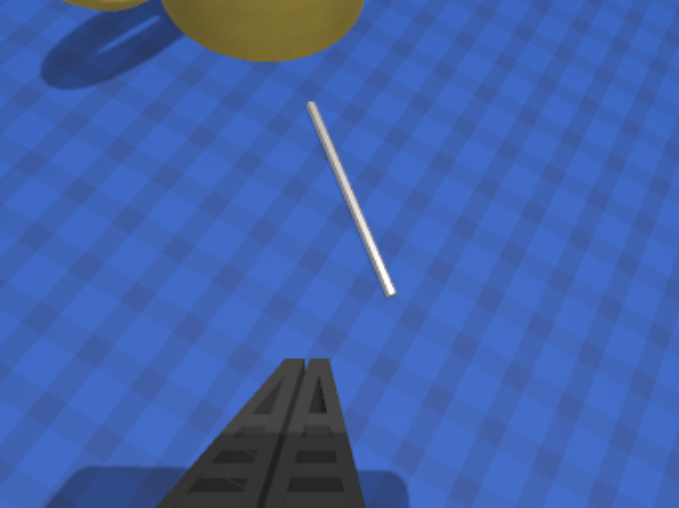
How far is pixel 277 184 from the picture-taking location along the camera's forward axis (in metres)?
0.17

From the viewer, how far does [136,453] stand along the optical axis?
0.478 feet

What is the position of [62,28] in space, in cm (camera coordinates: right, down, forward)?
(-8.2, -6.9, 19.2)

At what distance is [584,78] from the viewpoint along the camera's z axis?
7.57 inches

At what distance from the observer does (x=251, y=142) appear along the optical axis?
0.18 metres

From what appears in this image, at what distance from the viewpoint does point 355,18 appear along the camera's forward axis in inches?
7.70

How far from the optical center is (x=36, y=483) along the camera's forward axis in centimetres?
14.3

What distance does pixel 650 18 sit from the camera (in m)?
0.20

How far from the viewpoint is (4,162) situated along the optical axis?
0.571 ft

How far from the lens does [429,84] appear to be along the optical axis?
0.19 m
